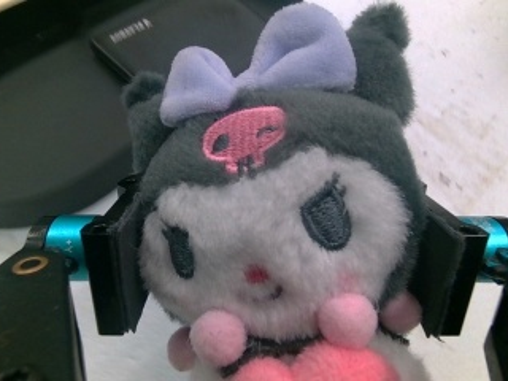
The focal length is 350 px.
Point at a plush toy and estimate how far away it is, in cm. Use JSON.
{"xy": [281, 192], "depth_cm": 6.8}
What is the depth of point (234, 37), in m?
0.254
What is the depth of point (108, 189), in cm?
20.0
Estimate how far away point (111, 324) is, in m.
0.080
